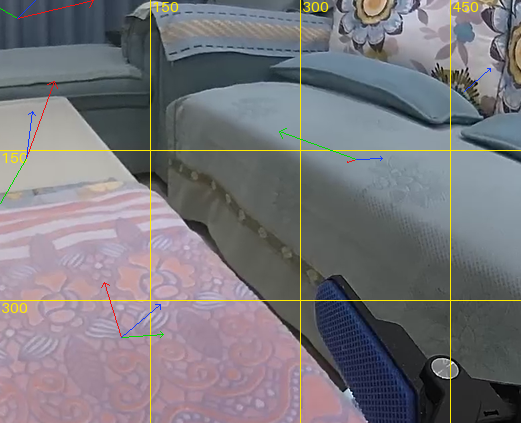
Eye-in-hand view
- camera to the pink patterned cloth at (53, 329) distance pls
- About 301 millimeters.
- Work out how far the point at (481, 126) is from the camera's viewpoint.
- About 819 millimeters.
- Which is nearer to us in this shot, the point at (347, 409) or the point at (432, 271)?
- The point at (347, 409).
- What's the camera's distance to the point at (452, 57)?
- About 1015 millimeters.
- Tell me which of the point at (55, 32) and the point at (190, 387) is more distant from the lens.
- The point at (55, 32).
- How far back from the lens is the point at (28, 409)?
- About 228 millimeters.
